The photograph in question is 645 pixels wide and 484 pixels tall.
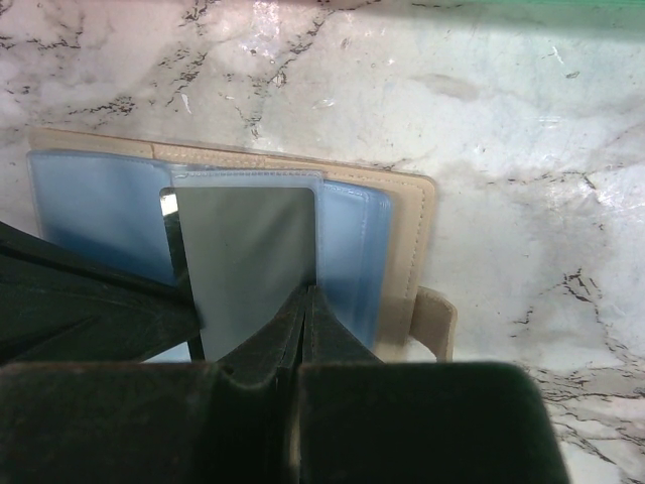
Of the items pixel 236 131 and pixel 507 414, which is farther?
pixel 236 131

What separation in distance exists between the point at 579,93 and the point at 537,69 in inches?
0.53

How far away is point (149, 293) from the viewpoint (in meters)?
0.146

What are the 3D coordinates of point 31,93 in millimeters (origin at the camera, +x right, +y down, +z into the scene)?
(-116, -59, 154)

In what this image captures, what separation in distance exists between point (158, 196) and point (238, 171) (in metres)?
0.031

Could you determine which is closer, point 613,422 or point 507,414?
point 507,414

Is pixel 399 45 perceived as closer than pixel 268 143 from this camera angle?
Yes

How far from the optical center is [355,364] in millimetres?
34

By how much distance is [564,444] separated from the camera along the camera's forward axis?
0.157 m

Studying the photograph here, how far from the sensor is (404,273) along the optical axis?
13.9 cm

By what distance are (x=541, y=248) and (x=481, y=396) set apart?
11.3 centimetres

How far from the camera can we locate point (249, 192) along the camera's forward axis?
13.5cm

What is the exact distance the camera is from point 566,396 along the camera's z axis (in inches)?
5.83

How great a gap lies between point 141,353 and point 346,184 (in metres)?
0.097

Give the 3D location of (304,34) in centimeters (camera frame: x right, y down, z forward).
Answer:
(-0.6, -6.4, 12.0)

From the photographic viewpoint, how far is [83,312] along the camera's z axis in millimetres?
131

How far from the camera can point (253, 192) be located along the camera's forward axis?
0.135 m
